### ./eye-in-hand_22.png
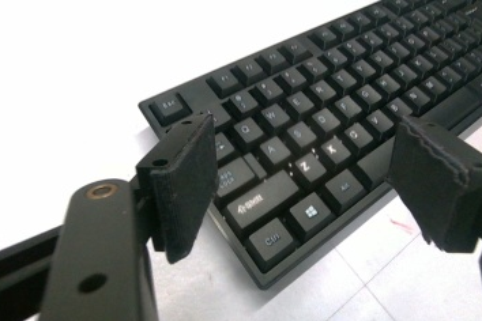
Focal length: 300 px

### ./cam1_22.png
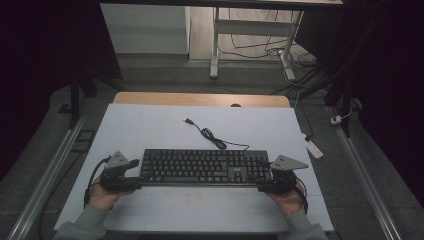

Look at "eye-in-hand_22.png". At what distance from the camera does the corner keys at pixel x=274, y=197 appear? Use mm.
149 mm

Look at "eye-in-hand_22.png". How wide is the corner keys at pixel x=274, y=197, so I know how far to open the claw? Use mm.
15 mm

